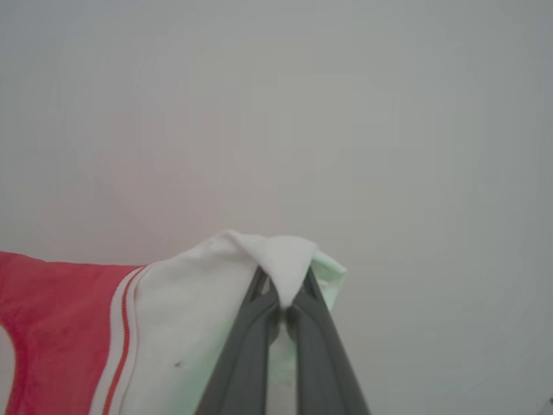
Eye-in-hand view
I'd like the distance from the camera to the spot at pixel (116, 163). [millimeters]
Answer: 350 millimeters
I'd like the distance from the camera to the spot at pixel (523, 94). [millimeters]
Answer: 280 millimeters
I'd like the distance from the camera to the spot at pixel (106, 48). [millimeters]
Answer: 300 millimeters
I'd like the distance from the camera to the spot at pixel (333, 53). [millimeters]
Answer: 287 millimeters
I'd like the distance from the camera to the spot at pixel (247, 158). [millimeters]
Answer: 314 millimeters
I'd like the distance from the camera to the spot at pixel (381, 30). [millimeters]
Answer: 283 millimeters
